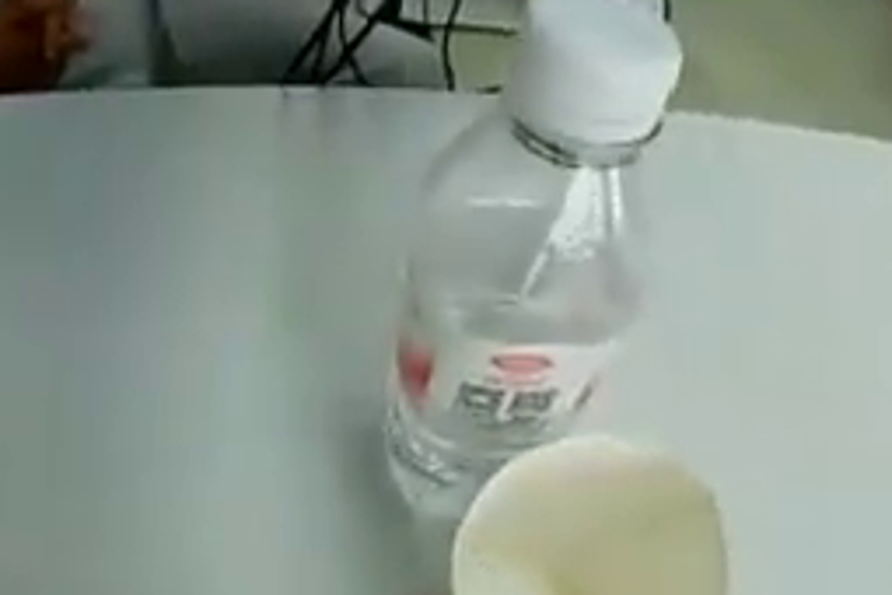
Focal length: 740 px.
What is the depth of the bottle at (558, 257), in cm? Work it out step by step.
Real size ≈ 5.2 cm
Edges: (416, 233), (637, 271)
Apparent size = √((637 - 416)² + (271 - 233)²) = 224 px
Depth = focal length · real size / apparent size = 740 · 5.2 / 224 = 17.2 cm
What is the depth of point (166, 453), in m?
0.253
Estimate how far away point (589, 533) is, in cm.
19.6
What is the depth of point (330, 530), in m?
0.243
